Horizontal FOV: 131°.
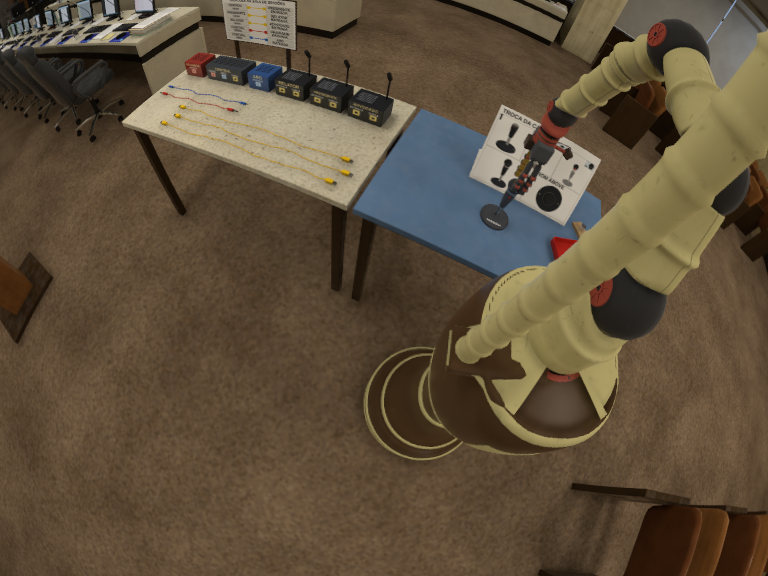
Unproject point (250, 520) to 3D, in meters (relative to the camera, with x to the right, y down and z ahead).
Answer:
(-0.636, 1.108, 1.242)

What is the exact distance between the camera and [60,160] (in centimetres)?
189.1

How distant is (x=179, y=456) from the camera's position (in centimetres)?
130.4

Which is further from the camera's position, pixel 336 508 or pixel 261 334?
pixel 261 334

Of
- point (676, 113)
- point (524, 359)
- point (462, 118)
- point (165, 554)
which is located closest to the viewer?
point (676, 113)

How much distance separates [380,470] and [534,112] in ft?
11.148

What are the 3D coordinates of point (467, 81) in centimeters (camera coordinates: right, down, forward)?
(85.0, -210.1, 289.6)

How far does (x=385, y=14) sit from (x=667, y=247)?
15.857 ft

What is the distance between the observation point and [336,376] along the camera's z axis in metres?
1.602

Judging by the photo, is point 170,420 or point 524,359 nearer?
point 524,359

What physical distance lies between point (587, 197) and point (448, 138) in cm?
67.6

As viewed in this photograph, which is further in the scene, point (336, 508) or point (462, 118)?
point (462, 118)

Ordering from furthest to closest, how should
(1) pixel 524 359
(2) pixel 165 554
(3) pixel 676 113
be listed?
(2) pixel 165 554
(1) pixel 524 359
(3) pixel 676 113

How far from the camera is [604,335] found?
1.399 feet

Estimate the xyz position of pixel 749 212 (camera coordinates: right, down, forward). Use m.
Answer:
(5.591, -1.155, 2.815)

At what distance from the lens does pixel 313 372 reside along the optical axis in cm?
159.3

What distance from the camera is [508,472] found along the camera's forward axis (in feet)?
4.928

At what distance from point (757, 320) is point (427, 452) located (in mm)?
4865

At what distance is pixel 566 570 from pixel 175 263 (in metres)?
2.955

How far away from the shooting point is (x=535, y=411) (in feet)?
1.686

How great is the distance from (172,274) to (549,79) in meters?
4.532

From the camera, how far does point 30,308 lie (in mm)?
1356

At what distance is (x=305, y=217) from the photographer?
1.947m
